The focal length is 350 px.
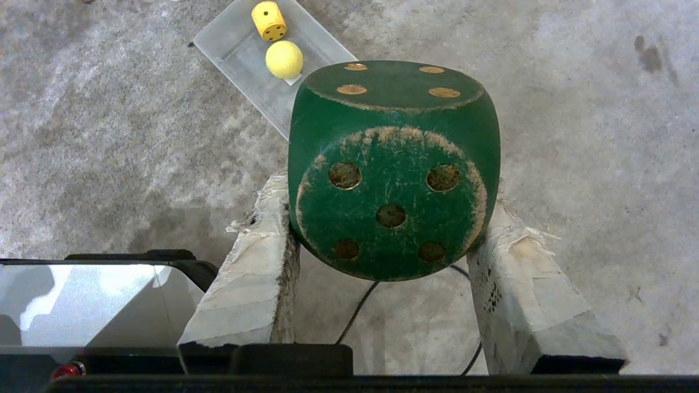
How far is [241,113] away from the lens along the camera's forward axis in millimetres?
669

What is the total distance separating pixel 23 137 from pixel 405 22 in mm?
788

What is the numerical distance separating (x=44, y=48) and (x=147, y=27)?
216 mm

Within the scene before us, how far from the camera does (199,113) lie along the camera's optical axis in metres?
0.673

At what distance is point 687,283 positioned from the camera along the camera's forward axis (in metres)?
0.614

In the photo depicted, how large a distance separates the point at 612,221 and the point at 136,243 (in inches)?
34.90

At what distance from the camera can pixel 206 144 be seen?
666mm

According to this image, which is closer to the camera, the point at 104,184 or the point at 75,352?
the point at 75,352

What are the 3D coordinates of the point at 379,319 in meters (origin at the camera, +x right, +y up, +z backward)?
(0.057, -0.213, -0.617)

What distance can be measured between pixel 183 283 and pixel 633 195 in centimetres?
75.8

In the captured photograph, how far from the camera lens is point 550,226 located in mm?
630

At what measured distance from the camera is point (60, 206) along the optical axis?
67.0 cm

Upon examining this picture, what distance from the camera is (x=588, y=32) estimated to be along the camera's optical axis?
65.5 centimetres

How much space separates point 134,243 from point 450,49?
0.705 metres

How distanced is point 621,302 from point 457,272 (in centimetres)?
30.0

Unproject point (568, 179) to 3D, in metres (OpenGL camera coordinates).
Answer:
(0.409, 0.036, -0.633)

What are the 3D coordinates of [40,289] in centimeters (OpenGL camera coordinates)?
(-34.6, -10.2, -39.1)

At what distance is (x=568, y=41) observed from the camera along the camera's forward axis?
2.147 ft

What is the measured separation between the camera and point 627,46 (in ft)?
2.132
